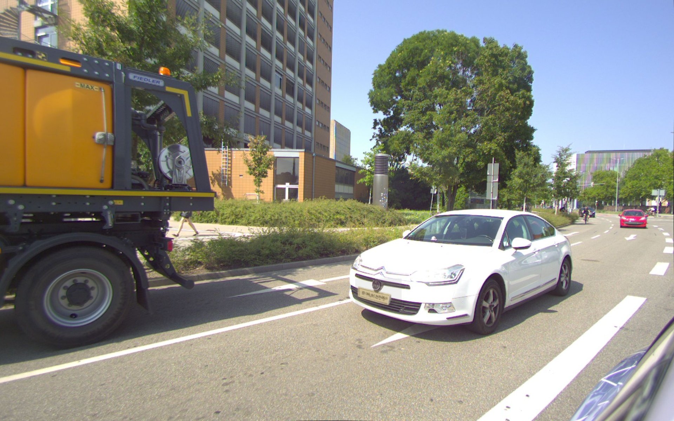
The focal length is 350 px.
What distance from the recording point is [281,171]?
93.2 feet

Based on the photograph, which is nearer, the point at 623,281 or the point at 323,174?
the point at 623,281

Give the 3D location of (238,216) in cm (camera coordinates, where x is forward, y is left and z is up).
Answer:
(1924, 517, -57)

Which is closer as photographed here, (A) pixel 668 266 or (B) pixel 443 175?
(A) pixel 668 266

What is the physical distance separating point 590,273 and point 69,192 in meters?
9.66

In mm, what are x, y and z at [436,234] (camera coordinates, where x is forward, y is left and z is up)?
(5162, -1542, -405)

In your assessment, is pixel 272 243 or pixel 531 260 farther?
pixel 272 243

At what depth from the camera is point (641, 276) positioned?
749 cm

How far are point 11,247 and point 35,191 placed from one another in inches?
22.1

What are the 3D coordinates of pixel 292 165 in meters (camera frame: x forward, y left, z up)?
(30.80, 3.48, 3.51)

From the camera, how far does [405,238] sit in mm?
5262

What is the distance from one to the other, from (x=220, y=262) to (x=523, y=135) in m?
32.3

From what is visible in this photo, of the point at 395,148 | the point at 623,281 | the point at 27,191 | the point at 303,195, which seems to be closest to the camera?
the point at 27,191

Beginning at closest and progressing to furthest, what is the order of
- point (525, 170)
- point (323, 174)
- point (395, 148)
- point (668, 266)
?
point (668, 266) < point (525, 170) < point (323, 174) < point (395, 148)

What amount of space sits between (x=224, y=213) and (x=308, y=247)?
1155 centimetres

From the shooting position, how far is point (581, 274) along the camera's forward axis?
7748 millimetres

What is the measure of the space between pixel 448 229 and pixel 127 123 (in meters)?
5.90

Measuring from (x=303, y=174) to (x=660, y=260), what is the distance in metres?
20.5

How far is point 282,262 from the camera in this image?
8.35m

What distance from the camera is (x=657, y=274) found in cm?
762

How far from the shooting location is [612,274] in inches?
304

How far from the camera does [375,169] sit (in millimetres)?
21749

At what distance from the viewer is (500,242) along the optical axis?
15.1 ft
